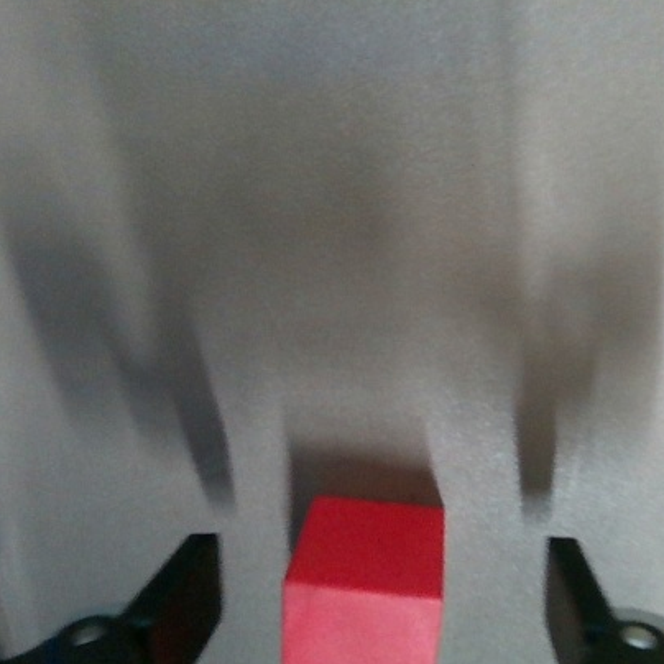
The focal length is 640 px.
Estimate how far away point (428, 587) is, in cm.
13.6
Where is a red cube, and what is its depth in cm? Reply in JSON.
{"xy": [365, 574], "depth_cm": 13.8}
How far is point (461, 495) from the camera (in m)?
0.17
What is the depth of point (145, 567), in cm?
18.4
